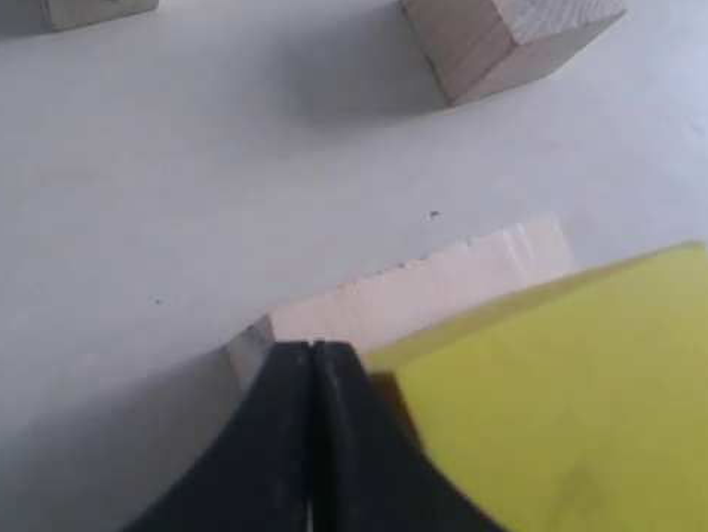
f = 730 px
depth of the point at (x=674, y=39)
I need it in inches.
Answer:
12.7 inches
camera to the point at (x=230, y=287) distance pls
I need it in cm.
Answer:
24.5 centimetres
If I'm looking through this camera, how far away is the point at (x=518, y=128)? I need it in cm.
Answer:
29.0 centimetres
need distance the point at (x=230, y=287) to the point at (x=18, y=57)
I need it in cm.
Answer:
10.7 centimetres
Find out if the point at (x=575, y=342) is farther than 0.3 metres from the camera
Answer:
no
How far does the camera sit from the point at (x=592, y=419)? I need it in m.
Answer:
0.116 metres
